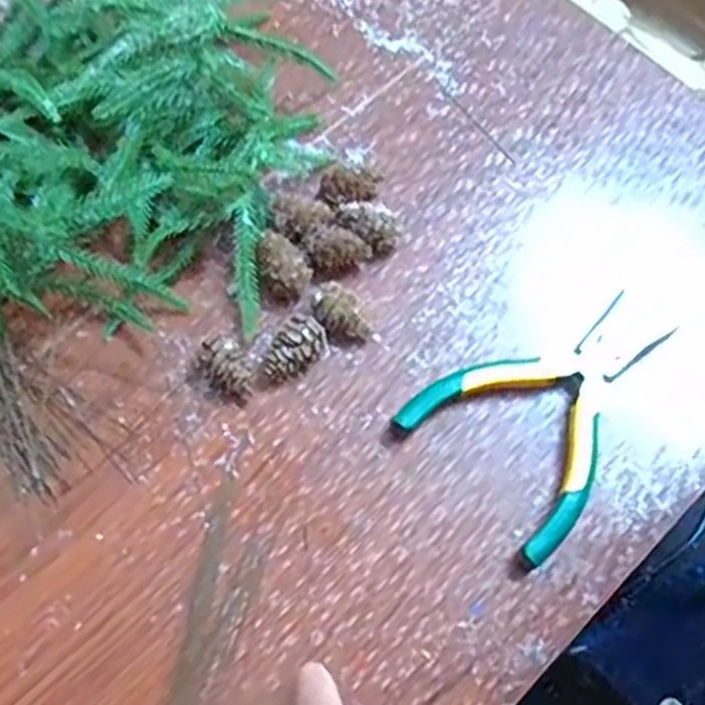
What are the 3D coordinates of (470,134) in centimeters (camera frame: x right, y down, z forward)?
(7.2, -13.2, 45.4)

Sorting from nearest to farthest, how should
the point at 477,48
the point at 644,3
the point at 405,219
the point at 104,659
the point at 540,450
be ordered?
the point at 104,659
the point at 540,450
the point at 405,219
the point at 477,48
the point at 644,3

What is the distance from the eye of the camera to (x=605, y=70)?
1.547ft

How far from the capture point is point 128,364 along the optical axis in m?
0.395

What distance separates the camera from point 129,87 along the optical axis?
0.386 m

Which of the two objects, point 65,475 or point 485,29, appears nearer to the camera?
point 65,475

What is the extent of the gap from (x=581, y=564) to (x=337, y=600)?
0.118m

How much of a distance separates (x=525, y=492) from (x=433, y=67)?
0.267 metres

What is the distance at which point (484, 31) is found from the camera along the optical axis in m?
0.481

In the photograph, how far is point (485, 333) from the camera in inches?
15.88

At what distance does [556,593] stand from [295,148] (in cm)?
28.2

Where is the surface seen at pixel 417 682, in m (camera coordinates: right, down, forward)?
(0.029, 0.149, 0.339)

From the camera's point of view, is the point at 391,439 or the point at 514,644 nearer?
the point at 514,644

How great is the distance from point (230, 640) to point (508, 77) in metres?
0.363

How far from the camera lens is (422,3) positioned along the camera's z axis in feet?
1.598

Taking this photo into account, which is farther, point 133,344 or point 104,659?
point 133,344

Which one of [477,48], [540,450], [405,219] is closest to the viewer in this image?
[540,450]

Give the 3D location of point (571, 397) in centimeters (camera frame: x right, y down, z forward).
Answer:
(11.2, 2.3, 38.3)

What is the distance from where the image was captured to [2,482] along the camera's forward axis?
0.369 meters

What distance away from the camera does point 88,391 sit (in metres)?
0.388

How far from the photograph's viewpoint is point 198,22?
0.392 m

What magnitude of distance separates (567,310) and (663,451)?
0.087 m

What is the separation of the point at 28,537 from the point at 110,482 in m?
0.045
